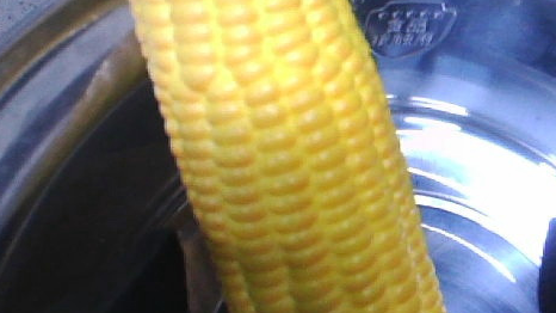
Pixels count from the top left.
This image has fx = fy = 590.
Is the gripper more to the left than the corn at (270, 93) is? (Y/N)
N.
End effector frame, image vertical: up or down toward the corn at (270, 93)?
up
I'd like the distance from the camera to the corn at (270, 93). Report lengths in cm. Digits only.
10
